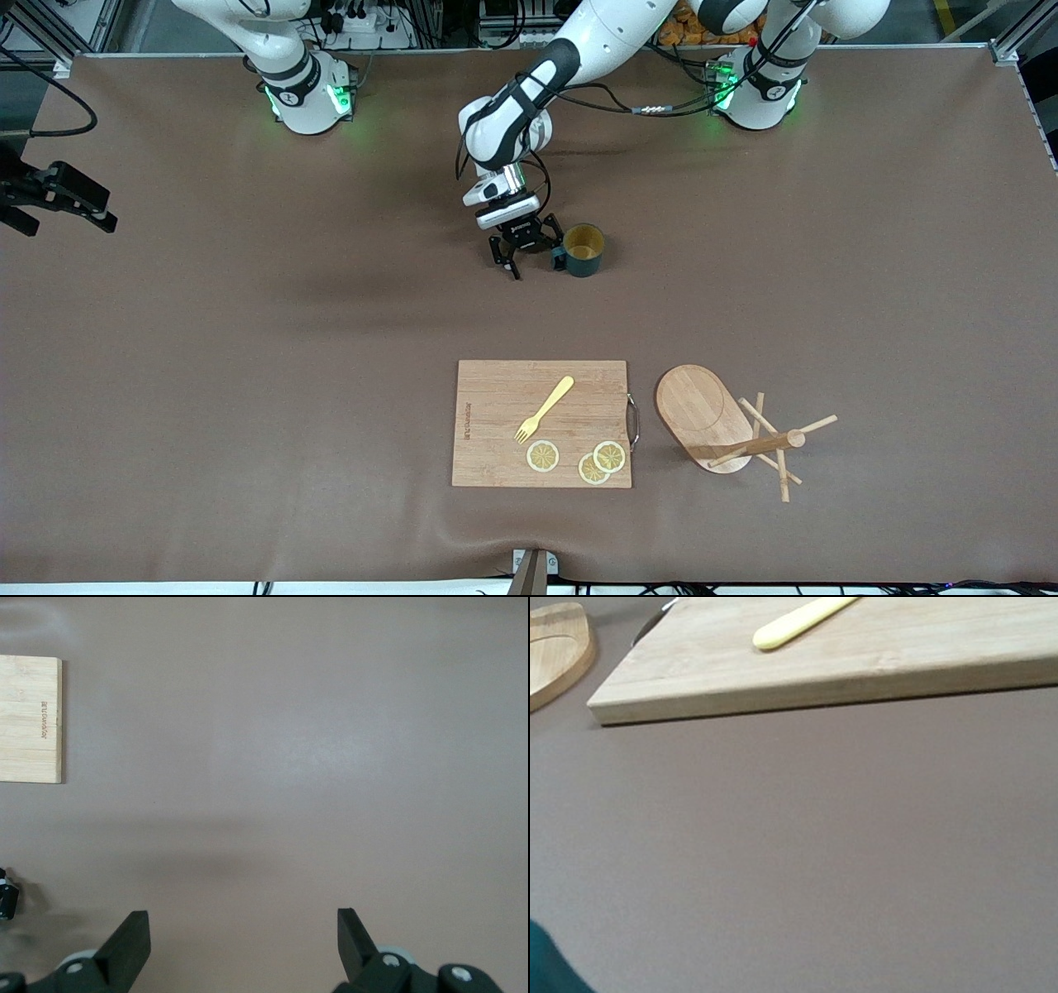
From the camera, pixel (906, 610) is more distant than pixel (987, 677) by 5.1 centimeters.
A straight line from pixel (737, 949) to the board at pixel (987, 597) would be 22.9 centimeters long.
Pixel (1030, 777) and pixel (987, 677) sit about 6.6 centimeters from each other.
